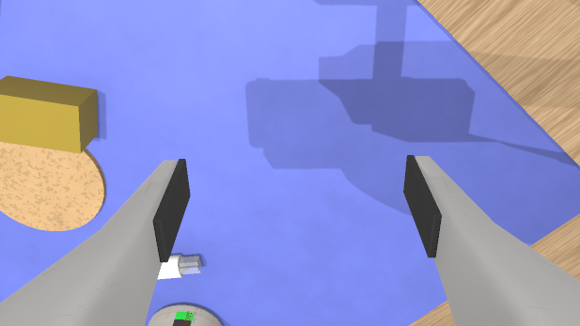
Based on the hand-eye camera, up or down to aim at the plug? Answer: down
From where the fingers are now, what move reaches the spot at <516, 184>? Give all three directions. Report lengths in cm. No need to be exact. Answer: 16 to the right, 10 down, 14 forward
Horizontally speaking, is the coaster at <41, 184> right of the tool tip? Answer yes or no. Answer: No
Q: lateral offset of the plug from the end effector's fingertips. Report lengths in cm. No need to be exact. Answer: 9 to the left
I want to know how far the plug is from the camera. Report lengths in cm. No need to be exact. Answer: 36
